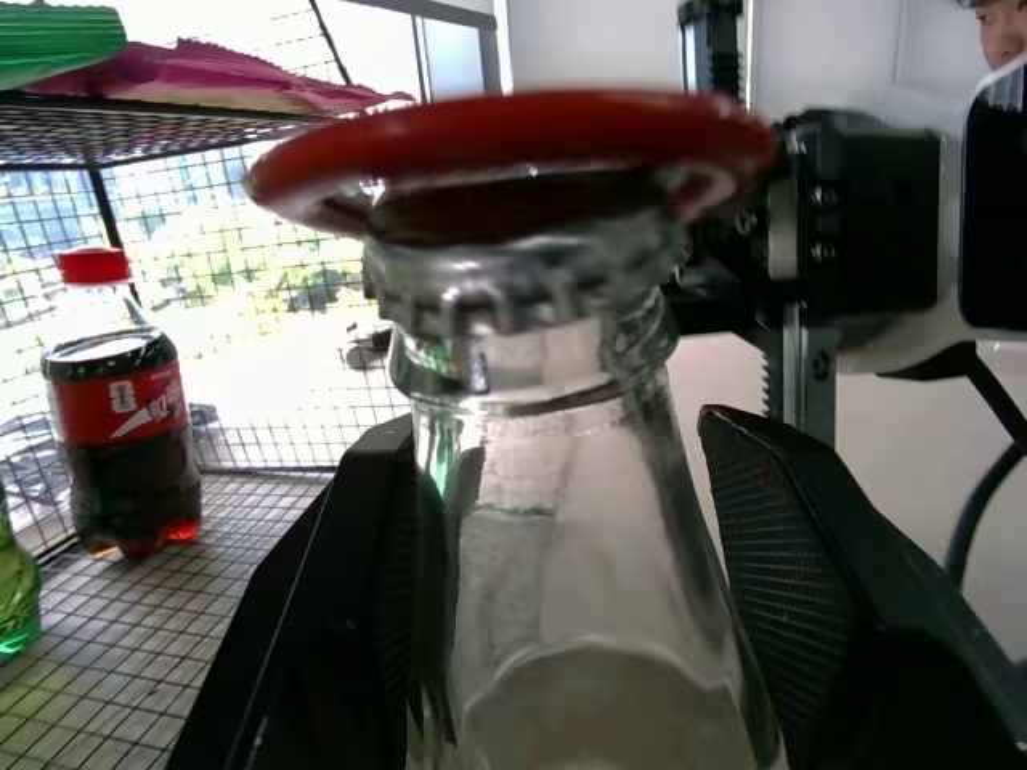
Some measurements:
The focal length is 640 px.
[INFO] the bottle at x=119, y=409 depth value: 30.1 centimetres
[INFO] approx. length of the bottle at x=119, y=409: 15.4 centimetres
